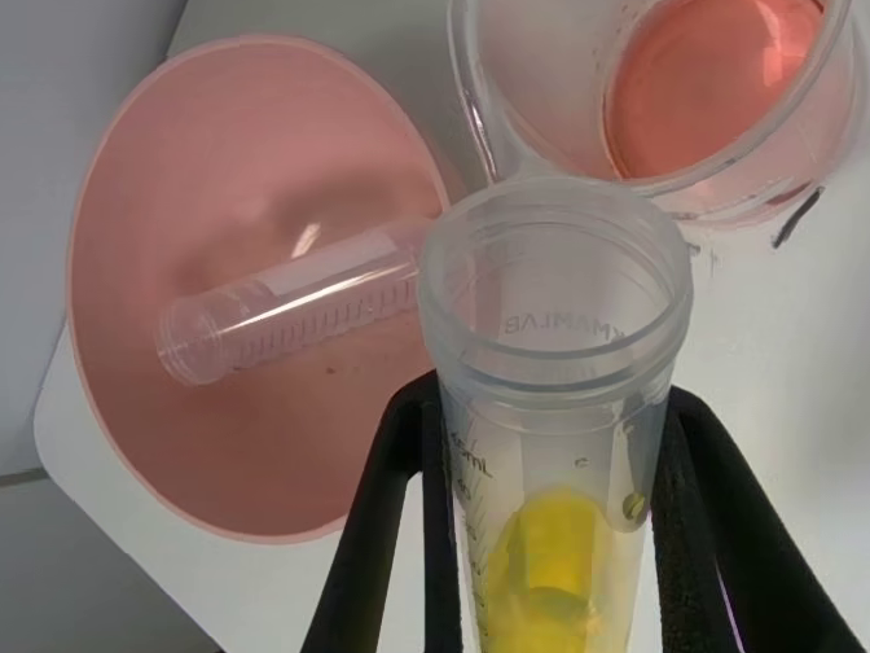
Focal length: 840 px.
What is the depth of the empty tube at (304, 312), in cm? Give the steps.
Actual span ≈ 3.1 cm
Endpoints: (286, 263), (316, 345)
Span in pixels = √((316 − 286)² + (345 − 263)²) = 87 px
Depth = focal length × actual span ÷ span in pixels = 840 × 3.1 ÷ 87 = 29.9 cm
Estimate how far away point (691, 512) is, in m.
0.10
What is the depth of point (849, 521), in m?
0.26
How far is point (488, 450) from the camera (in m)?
0.11
